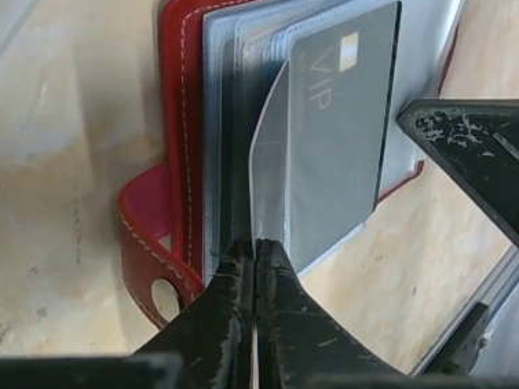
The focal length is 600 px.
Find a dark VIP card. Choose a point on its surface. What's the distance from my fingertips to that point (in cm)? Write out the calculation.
Where the fingertips would meet: at (256, 254), depth ≈ 14.9 cm
Dark VIP card: at (346, 52), depth ≈ 19.4 cm
Ahead = object depth − fingertip depth = 19.4 − 14.9 = 4.5 cm
Right of the fingertips ≈ 2.9 cm
Down from the fingertips ≈ -6.0 cm
Distance = √(ahead² + right² + down²) = √(4.5² + 2.9² + (-6.0)²) = 8.0 cm
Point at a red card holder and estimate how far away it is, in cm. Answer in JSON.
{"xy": [159, 201], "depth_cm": 15.4}
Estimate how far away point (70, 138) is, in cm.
12.8
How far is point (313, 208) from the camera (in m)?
0.209
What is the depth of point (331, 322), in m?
0.094
